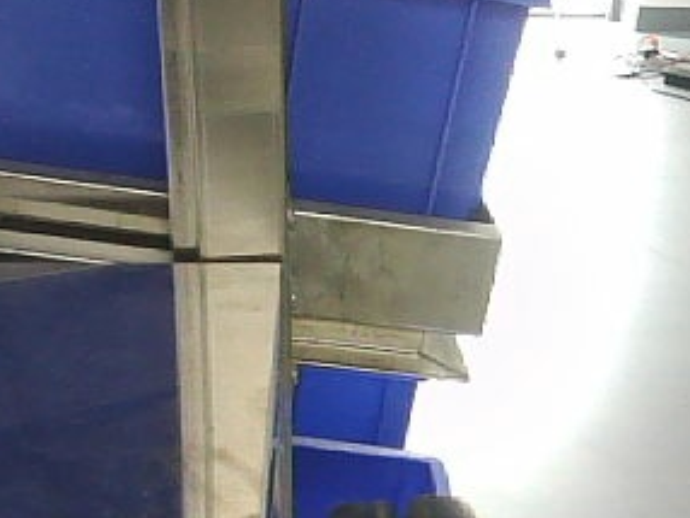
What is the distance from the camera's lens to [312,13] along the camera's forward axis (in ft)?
2.343

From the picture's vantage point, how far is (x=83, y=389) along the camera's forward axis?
515 millimetres

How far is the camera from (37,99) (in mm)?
722

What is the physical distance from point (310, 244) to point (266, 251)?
65mm

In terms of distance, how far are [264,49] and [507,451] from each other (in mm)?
1735

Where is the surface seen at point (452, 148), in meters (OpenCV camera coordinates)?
(0.068, -0.070, 0.753)

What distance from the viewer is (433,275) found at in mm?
734

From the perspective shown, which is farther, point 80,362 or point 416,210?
point 416,210

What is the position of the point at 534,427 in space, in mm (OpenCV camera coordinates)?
(375, 336, 2332)

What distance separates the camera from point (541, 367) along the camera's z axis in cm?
255.9

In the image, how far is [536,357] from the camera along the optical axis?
260.5 centimetres

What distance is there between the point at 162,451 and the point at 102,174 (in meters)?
0.279

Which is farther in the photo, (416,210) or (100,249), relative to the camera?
(416,210)

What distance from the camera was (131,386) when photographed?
1.699ft

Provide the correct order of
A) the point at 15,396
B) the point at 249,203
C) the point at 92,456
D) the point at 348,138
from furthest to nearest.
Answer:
the point at 348,138 > the point at 249,203 > the point at 15,396 > the point at 92,456

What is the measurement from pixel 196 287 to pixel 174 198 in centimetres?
6.0

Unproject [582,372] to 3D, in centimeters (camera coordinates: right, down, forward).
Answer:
(51.1, 24.5, 253.3)

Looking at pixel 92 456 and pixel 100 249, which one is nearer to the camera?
pixel 92 456

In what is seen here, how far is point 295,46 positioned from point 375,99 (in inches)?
2.31

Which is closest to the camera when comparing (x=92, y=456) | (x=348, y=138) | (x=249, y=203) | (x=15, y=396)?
(x=92, y=456)

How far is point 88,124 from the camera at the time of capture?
2.384 feet

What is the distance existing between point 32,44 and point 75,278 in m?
0.162

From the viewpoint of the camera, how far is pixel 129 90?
719 mm
